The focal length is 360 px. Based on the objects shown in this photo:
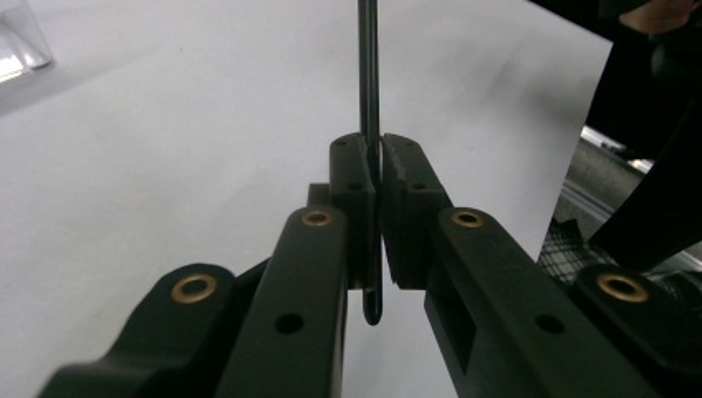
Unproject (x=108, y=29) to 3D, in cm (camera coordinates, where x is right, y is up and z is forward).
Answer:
(-16.0, 11.2, 23.4)

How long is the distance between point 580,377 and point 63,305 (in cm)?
16.9

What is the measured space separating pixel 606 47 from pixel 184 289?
0.542 metres

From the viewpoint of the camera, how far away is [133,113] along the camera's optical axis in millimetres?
199

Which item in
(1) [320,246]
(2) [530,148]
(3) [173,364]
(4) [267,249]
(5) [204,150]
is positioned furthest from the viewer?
(2) [530,148]

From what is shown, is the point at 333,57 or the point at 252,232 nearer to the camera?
the point at 252,232

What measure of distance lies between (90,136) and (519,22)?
0.436m

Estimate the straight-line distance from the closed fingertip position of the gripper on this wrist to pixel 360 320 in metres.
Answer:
0.081

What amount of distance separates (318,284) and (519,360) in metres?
0.032

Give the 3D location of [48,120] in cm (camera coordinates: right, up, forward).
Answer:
(-15.6, 4.1, 18.4)

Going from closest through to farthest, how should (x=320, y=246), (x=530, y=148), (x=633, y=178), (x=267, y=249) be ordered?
(x=320, y=246)
(x=267, y=249)
(x=530, y=148)
(x=633, y=178)

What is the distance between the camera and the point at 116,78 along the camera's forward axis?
211mm

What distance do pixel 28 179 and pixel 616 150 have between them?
1.691 m

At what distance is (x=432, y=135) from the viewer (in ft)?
0.821

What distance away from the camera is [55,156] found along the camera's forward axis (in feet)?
0.568

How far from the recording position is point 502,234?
0.075m

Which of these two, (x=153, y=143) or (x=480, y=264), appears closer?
(x=480, y=264)

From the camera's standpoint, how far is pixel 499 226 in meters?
0.079

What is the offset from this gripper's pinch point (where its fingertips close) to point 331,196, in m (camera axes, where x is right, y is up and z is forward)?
(-0.009, -0.004, -0.020)

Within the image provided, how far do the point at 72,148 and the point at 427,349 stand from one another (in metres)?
0.198

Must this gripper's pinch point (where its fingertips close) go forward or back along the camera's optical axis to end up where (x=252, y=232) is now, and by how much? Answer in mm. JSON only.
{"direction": "forward", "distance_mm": 67}

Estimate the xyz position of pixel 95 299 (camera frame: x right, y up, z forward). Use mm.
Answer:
(-102, -40, 142)

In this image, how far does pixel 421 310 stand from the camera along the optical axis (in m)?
0.172

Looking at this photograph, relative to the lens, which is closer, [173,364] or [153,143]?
[173,364]

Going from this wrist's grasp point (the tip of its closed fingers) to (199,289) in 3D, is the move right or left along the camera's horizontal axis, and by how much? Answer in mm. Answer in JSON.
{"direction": "left", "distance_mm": 31}

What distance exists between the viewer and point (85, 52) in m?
0.217

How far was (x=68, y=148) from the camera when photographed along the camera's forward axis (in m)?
0.177
